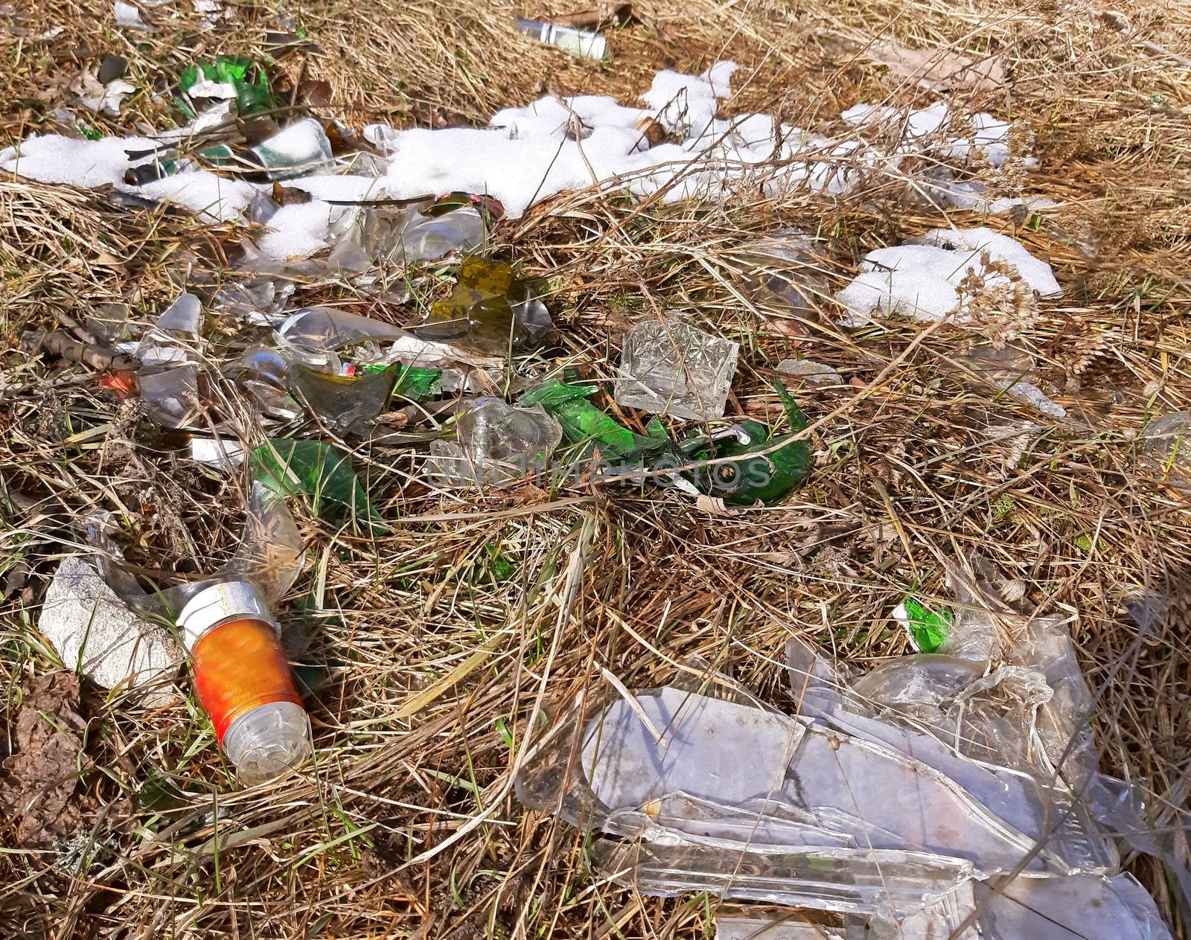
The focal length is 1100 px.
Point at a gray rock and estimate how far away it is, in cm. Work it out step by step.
Position in the image: (106, 634)
Edge pixels: (50, 583), (174, 695)
Size in pixels = √((174 − 50)² + (695 − 583)²) = 167 px
Actual size ≈ 8.5 cm
Distance = focal length × actual size ÷ size in pixels = 1100 × 8.5 ÷ 167 = 56.0 cm
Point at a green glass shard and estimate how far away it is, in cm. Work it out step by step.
Position in the image: (585, 420)
Edge pixels: (530, 388), (667, 443)
Size in pixels = √((667 − 530)² + (443 − 388)²) = 148 px
Actual size ≈ 8.9 cm
Distance = focal length × actual size ÷ size in pixels = 1100 × 8.9 ÷ 148 = 66.1 cm
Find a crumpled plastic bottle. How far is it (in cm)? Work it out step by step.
Position in the image: (238, 640)
Edge pixels: (253, 485), (269, 778)
Size in pixels = √((269 − 253)² + (778 − 485)²) = 293 px
Actual size ≈ 14.2 cm
Distance = focal length × actual size ÷ size in pixels = 1100 × 14.2 ÷ 293 = 53.3 cm
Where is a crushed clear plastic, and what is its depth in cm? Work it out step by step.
Position in the image: (869, 787)
Edge pixels: (521, 772), (1135, 801)
Size in pixels = √((1135 − 521)² + (801 − 772)²) = 615 px
Actual size ≈ 28.0 cm
Distance = focal length × actual size ÷ size in pixels = 1100 × 28.0 ÷ 615 = 50.1 cm
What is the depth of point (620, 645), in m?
0.553
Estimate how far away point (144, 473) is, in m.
0.615
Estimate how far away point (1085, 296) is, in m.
0.770
